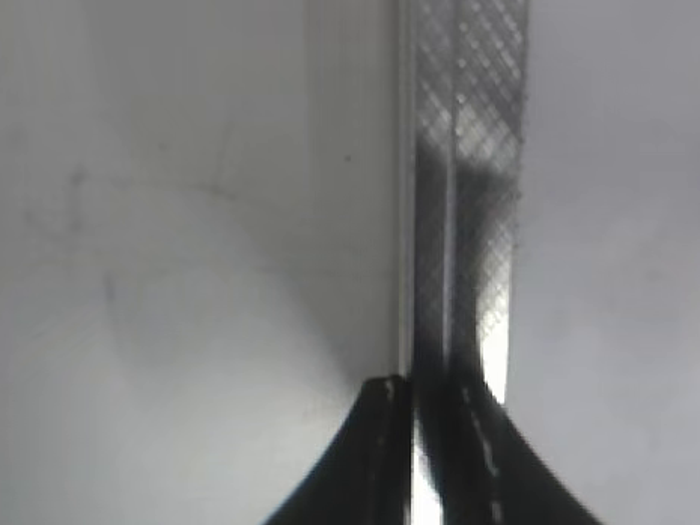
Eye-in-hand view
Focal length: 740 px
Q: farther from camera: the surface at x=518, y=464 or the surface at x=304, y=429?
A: the surface at x=304, y=429
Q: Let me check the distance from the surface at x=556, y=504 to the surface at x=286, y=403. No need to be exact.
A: 60mm
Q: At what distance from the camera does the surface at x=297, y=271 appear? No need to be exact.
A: 123mm
